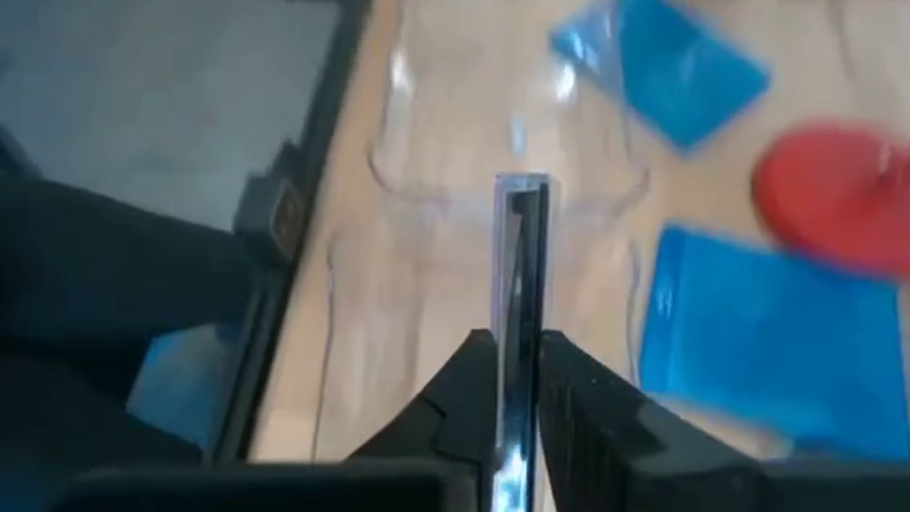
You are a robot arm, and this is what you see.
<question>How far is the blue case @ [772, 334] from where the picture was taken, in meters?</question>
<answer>Maybe 0.360 m.</answer>
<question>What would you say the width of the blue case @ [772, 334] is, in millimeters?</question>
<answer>About 172 mm across.</answer>
